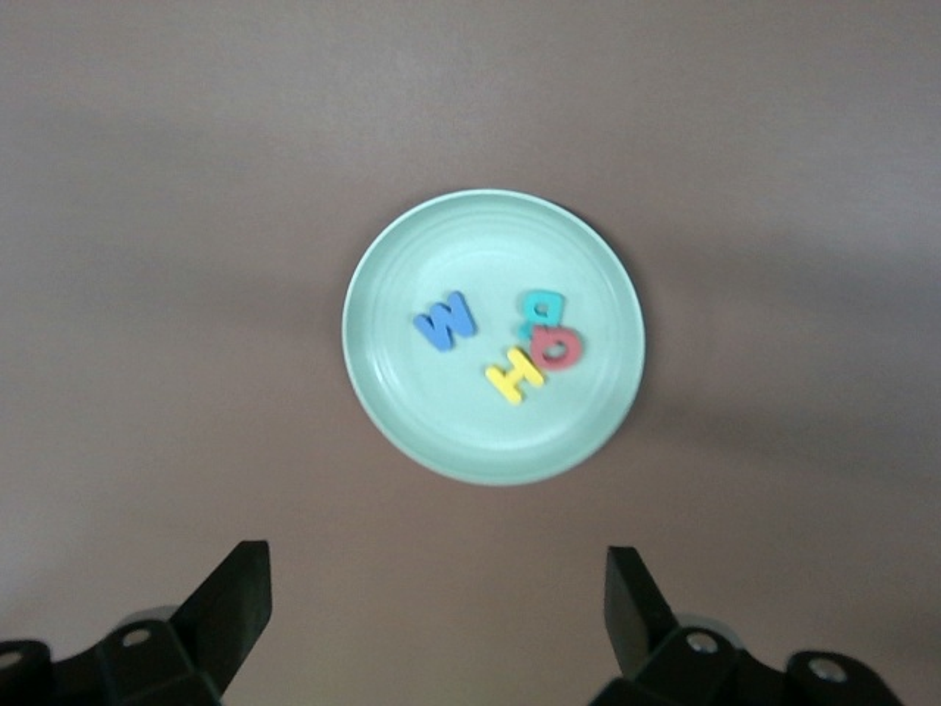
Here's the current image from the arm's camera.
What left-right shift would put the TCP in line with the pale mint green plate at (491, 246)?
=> Right 2.1 cm
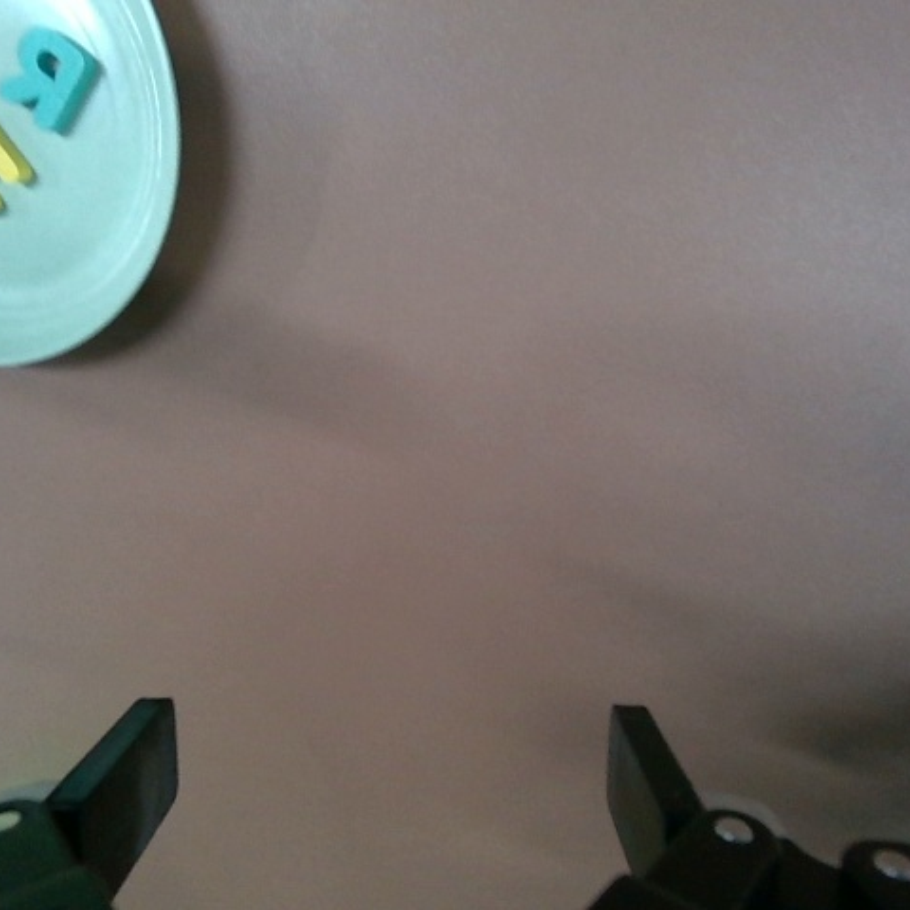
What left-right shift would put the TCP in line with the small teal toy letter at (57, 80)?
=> Left 13.8 cm
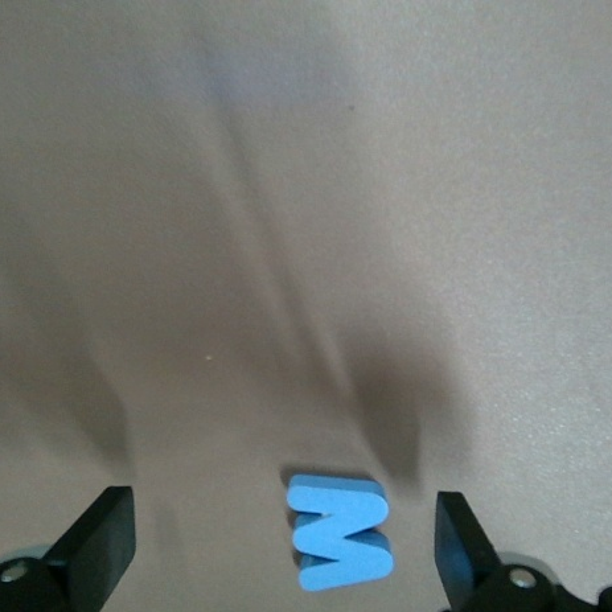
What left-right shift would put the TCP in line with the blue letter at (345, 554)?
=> Right 1.9 cm
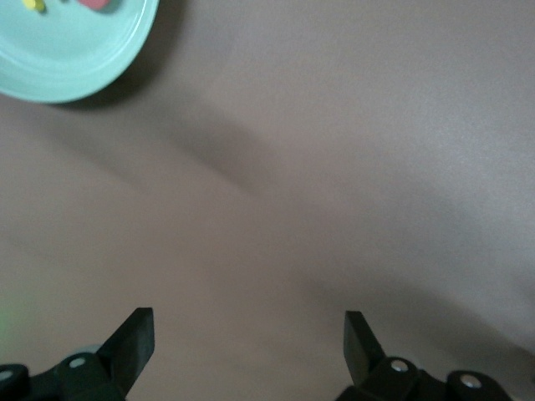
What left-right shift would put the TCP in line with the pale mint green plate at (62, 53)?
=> Left 14.9 cm
